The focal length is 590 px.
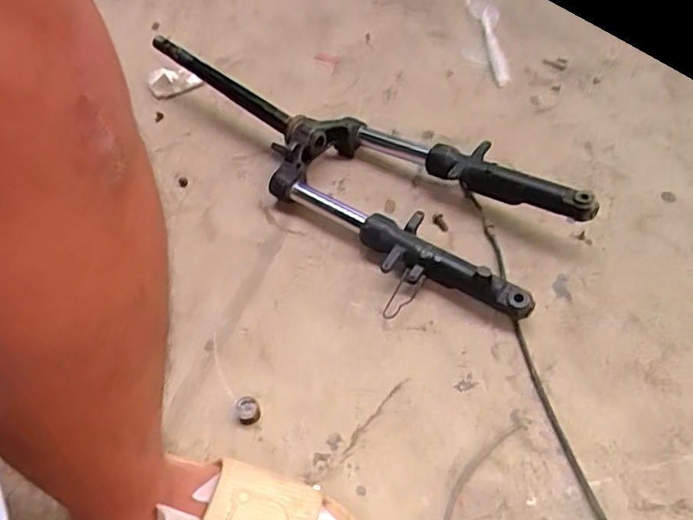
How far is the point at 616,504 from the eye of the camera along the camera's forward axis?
53.4cm

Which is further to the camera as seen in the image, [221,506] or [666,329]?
[666,329]

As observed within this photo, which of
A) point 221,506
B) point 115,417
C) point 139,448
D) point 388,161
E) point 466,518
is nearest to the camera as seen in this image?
point 115,417

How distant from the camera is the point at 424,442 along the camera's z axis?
0.58m

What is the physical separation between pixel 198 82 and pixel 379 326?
0.53m

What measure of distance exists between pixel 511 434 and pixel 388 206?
1.150 ft

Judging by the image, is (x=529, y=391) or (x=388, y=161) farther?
(x=388, y=161)

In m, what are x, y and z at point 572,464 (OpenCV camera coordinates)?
(0.214, 0.193, 0.557)

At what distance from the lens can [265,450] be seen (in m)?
0.58

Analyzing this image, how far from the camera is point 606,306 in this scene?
670 millimetres

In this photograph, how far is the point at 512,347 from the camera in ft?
2.10

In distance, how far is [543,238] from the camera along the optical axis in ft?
2.50

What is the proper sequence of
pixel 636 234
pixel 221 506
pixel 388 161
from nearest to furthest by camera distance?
1. pixel 221 506
2. pixel 636 234
3. pixel 388 161

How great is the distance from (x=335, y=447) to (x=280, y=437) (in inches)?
2.23

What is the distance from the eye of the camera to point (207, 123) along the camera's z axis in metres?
0.93

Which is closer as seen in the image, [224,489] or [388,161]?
[224,489]

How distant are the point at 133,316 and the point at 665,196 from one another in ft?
2.40

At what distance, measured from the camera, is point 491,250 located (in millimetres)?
735

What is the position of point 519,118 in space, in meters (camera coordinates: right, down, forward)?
(0.280, -0.228, 0.953)

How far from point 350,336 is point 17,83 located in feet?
1.68

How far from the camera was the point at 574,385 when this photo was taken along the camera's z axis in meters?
0.61

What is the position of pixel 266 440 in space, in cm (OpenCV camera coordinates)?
(-8.0, 18.1, 59.0)

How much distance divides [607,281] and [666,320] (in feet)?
0.24
